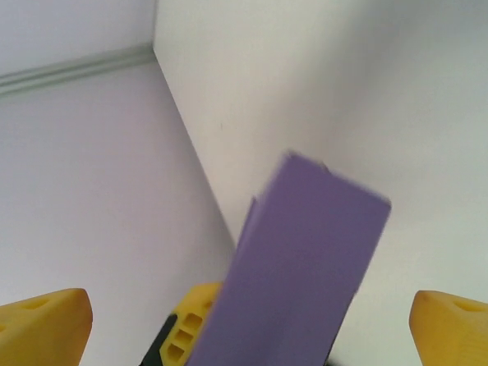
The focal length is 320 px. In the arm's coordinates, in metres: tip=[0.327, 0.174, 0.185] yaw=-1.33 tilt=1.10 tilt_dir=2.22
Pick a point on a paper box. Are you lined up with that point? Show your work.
Paper box: at (303, 263)
Going straight down, the gripper lands at: (356, 245)
Error right in the image ≈ -0.007 m
Error up in the image ≈ -0.007 m
Image right, in the arm's axes = (cos(yaw), sin(yaw)) = (cos(-1.33), sin(-1.33)) = (0.238, -0.971)
Image up, in the arm's axes = (-sin(yaw), cos(yaw)) = (0.971, 0.238)
Move = error right × image right + error up × image up = -0.007 × (0.238, -0.971) + (-0.007) × (0.971, 0.238) = (-0.008, 0.005) m
New position = tip + move = (0.327, 0.174) + (-0.008, 0.005) = (0.319, 0.179) m
Distance to move = √((-0.008)² + 0.005²) = 0.009 m
Lined up (within 0.02 m)? 0.009 < 0.02, so yes
